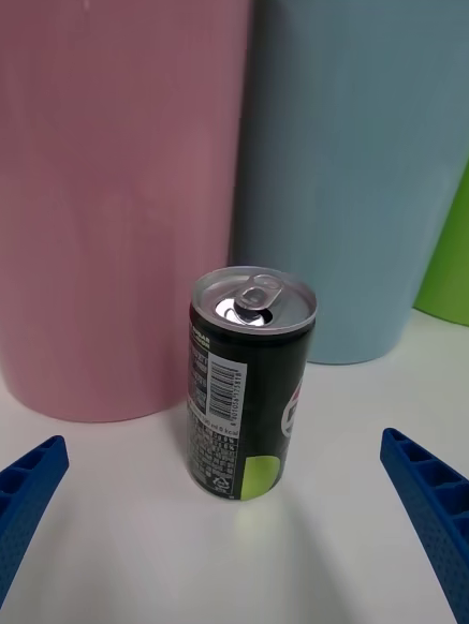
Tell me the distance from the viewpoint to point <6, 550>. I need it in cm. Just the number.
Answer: 10.3
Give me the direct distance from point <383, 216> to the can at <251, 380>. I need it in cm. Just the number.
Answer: 14.2
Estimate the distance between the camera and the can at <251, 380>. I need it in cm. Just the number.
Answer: 16.4
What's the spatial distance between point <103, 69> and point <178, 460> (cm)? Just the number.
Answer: 18.4
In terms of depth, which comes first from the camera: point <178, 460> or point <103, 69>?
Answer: point <103, 69>
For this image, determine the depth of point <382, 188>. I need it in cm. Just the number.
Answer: 23.8
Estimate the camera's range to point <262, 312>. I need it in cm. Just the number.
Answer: 16.7
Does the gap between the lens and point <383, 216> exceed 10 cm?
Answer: yes
